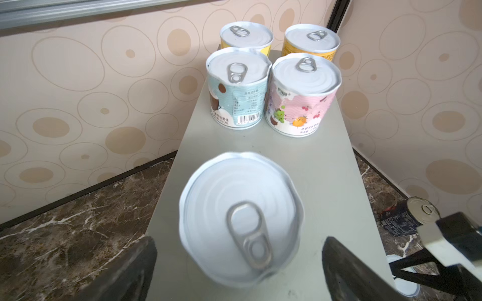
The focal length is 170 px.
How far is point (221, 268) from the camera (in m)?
0.085
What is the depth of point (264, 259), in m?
0.087
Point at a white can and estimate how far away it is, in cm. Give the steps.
Location: (241, 33)
Endpoints: (219, 32), (272, 41)
Apparent span = √((272 - 219)² + (41 - 32)²) = 54 px
True span ≈ 7.4 cm
Distance from the camera = focal length · true span / apparent span = 170 · 7.4 / 54 = 23.3 cm
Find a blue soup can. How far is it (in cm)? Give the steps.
Location: (238, 68)
Endpoints: (207, 83), (265, 93)
Apparent span = √((265 - 207)² + (93 - 83)²) = 59 px
True span ≈ 6.6 cm
Distance from the camera = focal length · true span / apparent span = 170 · 6.6 / 59 = 19.0 cm
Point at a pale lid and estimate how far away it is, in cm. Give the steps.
Location: (307, 79)
Endpoints: (273, 74), (340, 74)
Apparent span = 340 - 273 = 67 px
True span ≈ 7.4 cm
Distance from the camera = focal length · true span / apparent span = 170 · 7.4 / 67 = 18.8 cm
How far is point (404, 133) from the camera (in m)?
0.553
